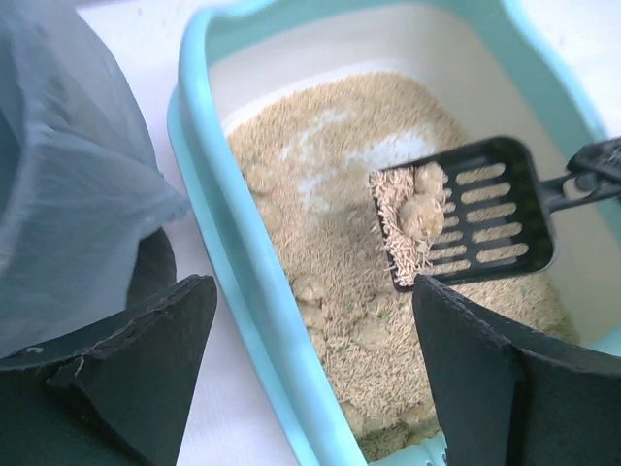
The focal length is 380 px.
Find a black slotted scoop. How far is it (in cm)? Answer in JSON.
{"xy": [497, 237], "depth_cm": 28.2}
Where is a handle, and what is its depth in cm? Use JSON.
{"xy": [594, 167], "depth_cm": 24.9}
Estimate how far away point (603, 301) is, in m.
0.34
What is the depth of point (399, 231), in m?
0.28
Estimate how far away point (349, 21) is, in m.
0.38
